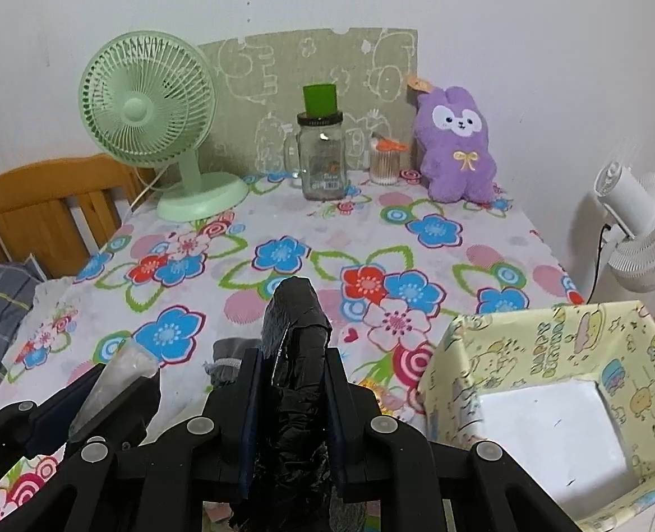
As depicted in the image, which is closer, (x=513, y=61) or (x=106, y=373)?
(x=106, y=373)

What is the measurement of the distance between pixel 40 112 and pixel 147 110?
505 millimetres

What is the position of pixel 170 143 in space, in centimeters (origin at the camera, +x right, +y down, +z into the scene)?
(-21.8, -17.5, 43.1)

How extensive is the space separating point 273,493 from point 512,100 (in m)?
0.73

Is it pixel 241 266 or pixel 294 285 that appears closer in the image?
pixel 294 285

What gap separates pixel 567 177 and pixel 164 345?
85.0 cm

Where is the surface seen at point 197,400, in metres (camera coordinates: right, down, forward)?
(-0.112, 0.119, 0.271)

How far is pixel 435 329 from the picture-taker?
330 millimetres

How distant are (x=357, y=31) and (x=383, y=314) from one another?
494 mm

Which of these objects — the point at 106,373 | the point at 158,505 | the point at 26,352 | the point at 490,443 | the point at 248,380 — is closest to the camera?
the point at 158,505

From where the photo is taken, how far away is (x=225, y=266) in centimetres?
43.1

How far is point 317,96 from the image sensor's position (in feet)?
1.55

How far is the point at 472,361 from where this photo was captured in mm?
229

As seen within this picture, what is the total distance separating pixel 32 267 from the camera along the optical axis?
746 millimetres

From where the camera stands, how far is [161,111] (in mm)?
391

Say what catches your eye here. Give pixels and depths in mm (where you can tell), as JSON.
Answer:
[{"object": "glass jar", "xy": [320, 162]}, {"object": "black plastic bag", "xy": [294, 393], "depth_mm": 98}, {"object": "desk", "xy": [293, 257], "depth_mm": 438}, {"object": "purple plush toy", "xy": [457, 145], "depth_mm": 511}, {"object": "green fan", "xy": [150, 112], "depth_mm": 386}]

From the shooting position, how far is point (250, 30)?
0.51m

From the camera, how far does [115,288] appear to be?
40.3 cm
